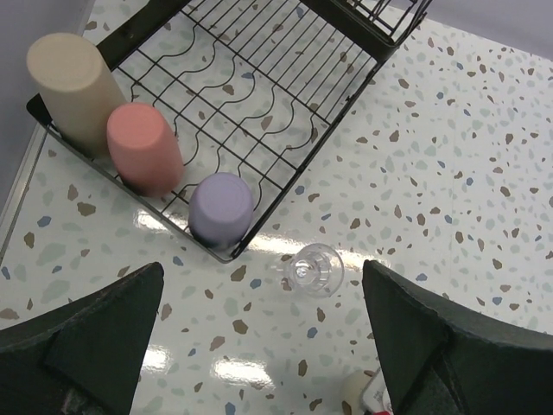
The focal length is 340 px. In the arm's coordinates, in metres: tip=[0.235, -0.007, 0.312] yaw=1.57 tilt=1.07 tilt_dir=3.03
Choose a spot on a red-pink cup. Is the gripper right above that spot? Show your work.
Red-pink cup: pixel (143, 144)
Where the gripper would land: (225, 278)
Error right in the image ≈ -0.090 m
Error up in the image ≈ 0.122 m
Image right, in the arm's axes = (cos(yaw), sin(yaw)) = (cos(1.57), sin(1.57)) = (0.001, 1.000)
Image up, in the arm's axes = (-sin(yaw), cos(yaw)) = (-1.000, 0.001)
Move = error right × image right + error up × image up = -0.090 × (0.001, 1.000) + 0.122 × (-1.000, 0.001) = (-0.122, -0.090) m
Target = tip + move = (0.235, -0.007) + (-0.122, -0.090) = (0.113, -0.097) m
Distance to move = √((-0.122)² + (-0.090)²) = 0.152 m
Lined up (within 0.02 m)? 0.152 ≥ 0.02, so no
